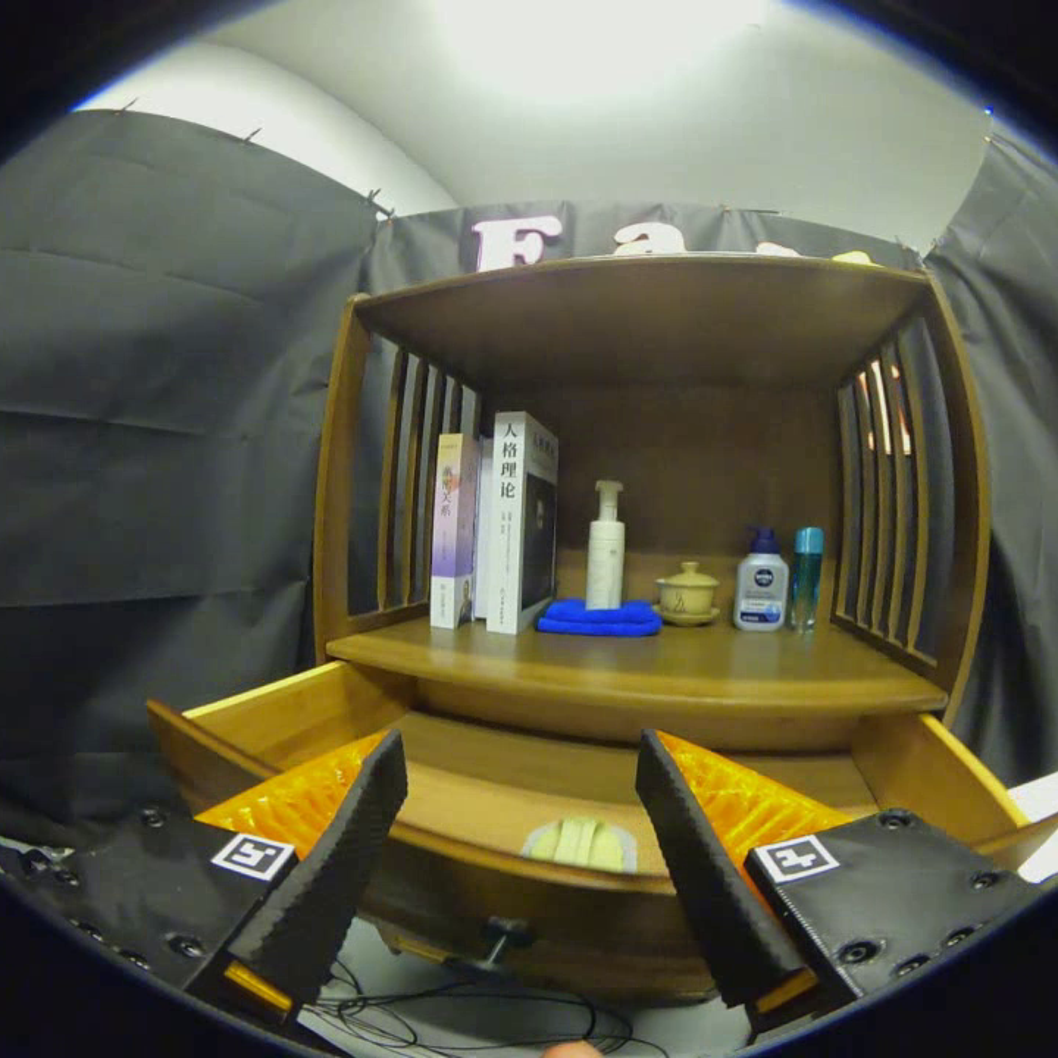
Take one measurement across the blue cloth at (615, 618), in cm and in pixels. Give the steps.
Actual size ≈ 12.7 cm
Edge pixels: (540, 618), (659, 618)
Size in pixels = 659 − 540 = 119 px
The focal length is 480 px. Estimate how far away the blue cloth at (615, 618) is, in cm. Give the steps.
Distance = focal length × actual size ÷ size in pixels = 480 × 12.7 ÷ 119 = 51.2 cm
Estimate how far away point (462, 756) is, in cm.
39.2
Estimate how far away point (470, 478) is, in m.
0.524
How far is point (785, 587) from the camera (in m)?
0.504
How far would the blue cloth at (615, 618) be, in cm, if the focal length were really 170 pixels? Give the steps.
Distance = focal length × actual size ÷ size in pixels = 170 × 12.7 ÷ 119 = 18.1 cm
